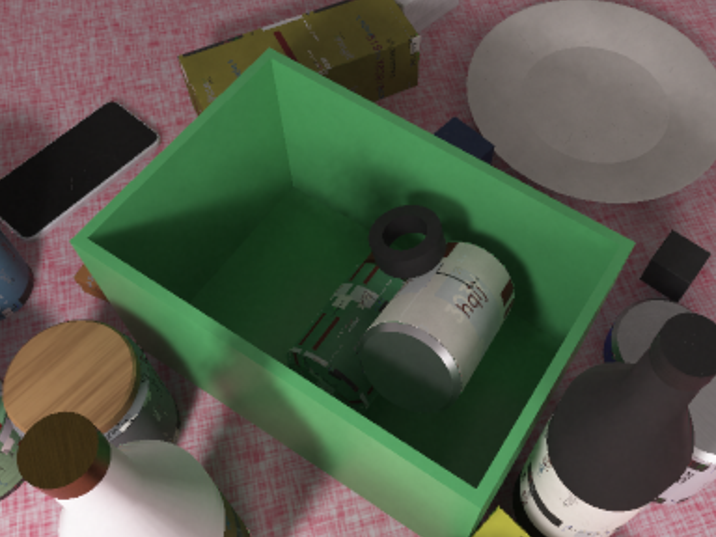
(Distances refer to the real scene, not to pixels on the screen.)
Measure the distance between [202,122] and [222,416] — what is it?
229 millimetres

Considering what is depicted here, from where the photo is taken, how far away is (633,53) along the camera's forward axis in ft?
2.64

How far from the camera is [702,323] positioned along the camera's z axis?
0.34 meters

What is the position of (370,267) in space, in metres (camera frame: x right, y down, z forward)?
(0.010, -0.001, 0.620)

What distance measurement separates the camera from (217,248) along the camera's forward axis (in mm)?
679

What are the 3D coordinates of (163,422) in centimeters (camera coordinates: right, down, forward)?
(-13.6, 10.8, 58.8)

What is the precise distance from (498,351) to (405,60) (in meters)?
0.29

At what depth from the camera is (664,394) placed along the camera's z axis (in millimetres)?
355

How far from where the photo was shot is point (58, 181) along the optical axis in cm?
74.3

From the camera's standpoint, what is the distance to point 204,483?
16.80 inches

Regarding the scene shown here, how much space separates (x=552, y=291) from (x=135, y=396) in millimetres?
305

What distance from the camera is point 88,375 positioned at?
533 mm

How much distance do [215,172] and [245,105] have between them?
55mm

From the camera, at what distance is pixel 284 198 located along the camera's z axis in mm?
734

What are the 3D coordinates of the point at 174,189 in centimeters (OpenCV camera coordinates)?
(-12.8, -5.6, 57.8)

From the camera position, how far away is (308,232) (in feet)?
2.35
